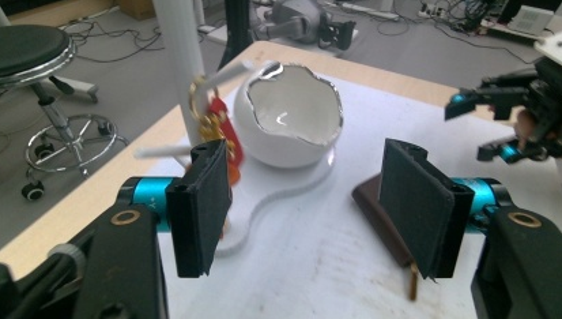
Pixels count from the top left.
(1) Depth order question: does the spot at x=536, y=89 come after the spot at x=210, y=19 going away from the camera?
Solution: no
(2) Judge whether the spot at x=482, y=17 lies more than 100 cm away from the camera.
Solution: yes
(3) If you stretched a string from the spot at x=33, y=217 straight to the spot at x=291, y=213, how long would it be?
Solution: around 112.2 cm
